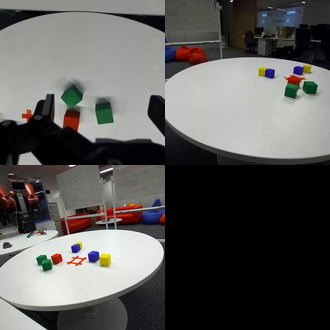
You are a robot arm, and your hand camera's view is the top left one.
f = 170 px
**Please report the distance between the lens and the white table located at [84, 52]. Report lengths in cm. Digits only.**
55.4

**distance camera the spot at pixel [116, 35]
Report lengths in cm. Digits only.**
53.4

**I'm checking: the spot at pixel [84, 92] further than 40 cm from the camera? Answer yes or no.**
Yes

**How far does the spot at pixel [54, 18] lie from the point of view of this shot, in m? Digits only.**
0.537

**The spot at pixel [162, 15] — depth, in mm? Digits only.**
541

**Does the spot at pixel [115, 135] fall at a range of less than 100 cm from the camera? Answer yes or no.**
Yes

